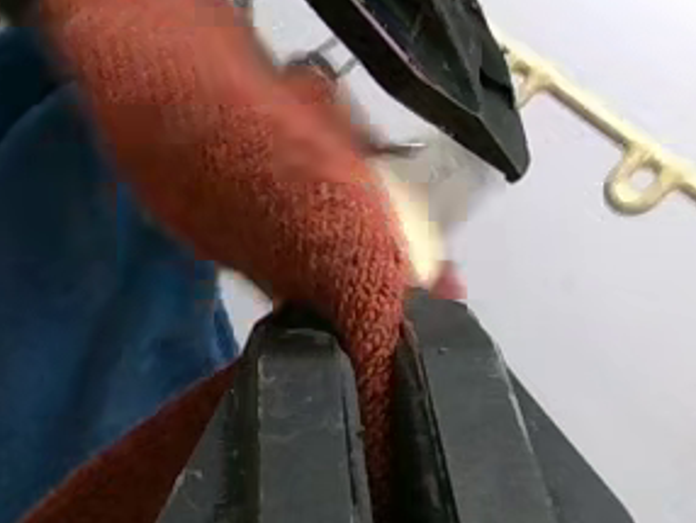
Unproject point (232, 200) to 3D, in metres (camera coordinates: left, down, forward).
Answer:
(0.012, -0.006, 0.096)

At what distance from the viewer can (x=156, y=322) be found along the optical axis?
18.4 cm

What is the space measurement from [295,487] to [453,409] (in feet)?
0.05

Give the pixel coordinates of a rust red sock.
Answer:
(225, 161)

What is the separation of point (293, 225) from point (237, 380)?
0.060 feet

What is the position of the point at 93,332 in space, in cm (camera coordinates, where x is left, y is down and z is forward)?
(5.1, 1.4, 18.6)

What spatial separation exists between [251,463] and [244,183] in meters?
0.04

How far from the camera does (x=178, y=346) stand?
18.7 centimetres

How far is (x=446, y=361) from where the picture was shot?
7.9 centimetres

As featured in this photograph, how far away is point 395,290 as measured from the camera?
0.09m

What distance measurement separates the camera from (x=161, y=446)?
90 millimetres

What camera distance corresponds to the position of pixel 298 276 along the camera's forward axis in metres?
0.09

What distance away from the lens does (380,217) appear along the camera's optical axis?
93 mm

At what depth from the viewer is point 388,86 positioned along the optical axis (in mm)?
151
